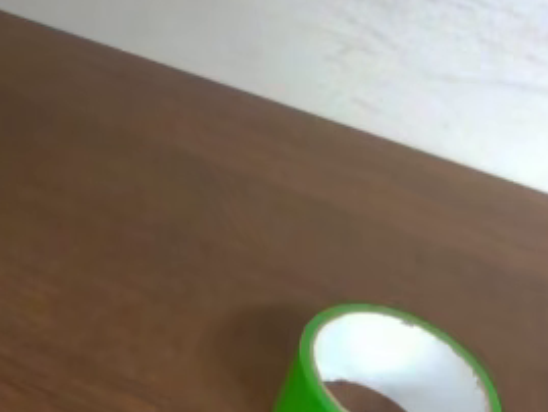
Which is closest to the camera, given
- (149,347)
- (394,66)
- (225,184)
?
(149,347)

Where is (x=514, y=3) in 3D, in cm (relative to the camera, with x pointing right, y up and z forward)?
(18.9, 16.1, 55.6)

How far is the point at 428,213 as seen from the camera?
0.534 metres

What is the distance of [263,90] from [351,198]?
17.4 centimetres

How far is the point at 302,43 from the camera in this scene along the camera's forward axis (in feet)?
2.008

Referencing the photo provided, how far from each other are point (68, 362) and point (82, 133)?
235 mm

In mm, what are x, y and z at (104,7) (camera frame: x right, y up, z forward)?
(-167, 196, 641)

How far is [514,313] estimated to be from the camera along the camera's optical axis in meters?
0.450

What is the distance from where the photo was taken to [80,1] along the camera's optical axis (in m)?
0.643

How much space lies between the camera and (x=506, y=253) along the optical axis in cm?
51.2

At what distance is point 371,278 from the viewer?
438mm

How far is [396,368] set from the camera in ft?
1.121

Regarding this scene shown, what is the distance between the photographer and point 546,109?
23.20 inches

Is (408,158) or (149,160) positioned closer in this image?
(149,160)

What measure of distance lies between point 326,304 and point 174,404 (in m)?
0.128

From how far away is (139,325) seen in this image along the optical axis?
34.6 centimetres

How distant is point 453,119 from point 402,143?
0.049m

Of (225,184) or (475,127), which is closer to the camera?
(225,184)

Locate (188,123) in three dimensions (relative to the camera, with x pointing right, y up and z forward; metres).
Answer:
(-0.073, 0.070, 0.558)

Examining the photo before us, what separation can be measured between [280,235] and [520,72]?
0.270 meters

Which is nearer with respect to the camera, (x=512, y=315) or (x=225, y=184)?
(x=512, y=315)

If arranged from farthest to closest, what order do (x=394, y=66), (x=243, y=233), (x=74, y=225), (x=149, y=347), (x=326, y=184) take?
(x=394, y=66) > (x=326, y=184) > (x=243, y=233) > (x=74, y=225) > (x=149, y=347)

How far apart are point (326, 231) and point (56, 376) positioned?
0.749 feet
